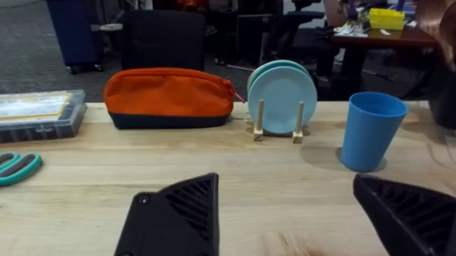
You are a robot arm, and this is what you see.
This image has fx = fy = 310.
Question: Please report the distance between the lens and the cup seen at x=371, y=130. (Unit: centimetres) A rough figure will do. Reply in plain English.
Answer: The cup seen at x=371, y=130 sits 42 cm from the camera.

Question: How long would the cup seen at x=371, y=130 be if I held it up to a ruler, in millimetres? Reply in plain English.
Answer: End to end, the cup seen at x=371, y=130 spans about 123 mm.

